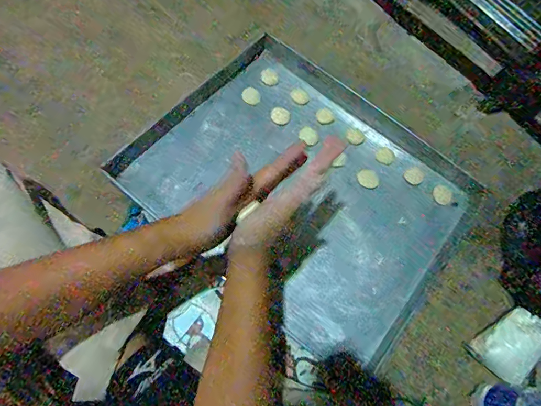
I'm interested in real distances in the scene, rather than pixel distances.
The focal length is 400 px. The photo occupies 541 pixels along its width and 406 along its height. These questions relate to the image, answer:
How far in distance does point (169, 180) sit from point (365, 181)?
0.351 m

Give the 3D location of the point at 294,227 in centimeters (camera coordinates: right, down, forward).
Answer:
(4.1, 4.3, 69.6)

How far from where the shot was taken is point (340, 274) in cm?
65.8

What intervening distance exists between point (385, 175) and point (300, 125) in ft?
0.603

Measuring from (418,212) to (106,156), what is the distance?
545mm

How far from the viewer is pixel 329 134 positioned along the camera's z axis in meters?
0.753

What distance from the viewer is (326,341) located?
61.7cm

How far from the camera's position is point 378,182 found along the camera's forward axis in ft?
2.355

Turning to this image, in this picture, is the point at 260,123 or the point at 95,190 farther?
the point at 260,123

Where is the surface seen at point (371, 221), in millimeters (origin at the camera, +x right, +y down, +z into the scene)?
(173, 32, 687)

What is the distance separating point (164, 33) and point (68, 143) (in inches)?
10.38

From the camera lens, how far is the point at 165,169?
28.32 inches

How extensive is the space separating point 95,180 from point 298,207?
1.140 ft

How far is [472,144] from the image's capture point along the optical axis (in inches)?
28.70

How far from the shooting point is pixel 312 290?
0.655 meters

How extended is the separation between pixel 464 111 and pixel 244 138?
426 millimetres

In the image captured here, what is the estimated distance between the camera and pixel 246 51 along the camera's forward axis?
775mm

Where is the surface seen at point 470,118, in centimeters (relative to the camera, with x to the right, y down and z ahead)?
(38.1, -16.1, 75.5)

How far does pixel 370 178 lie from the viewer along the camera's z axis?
2.352ft

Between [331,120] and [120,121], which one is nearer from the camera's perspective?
[120,121]

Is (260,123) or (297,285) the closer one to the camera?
(297,285)
